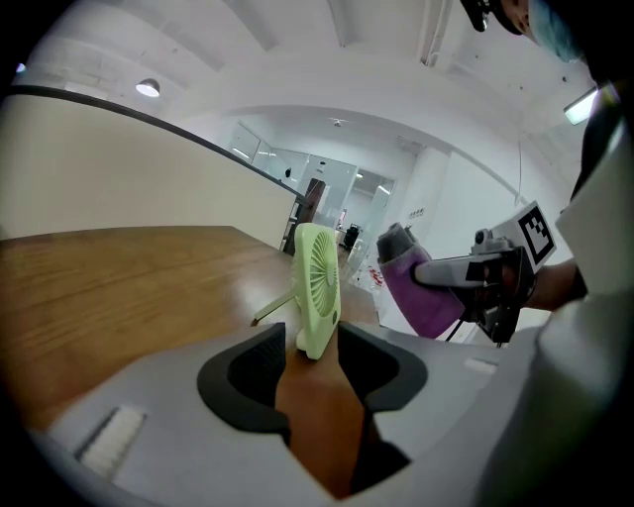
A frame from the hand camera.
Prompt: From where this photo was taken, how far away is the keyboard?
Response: No keyboard in this image

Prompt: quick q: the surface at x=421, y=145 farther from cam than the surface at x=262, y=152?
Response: No

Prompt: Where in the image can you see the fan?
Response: x=317, y=285

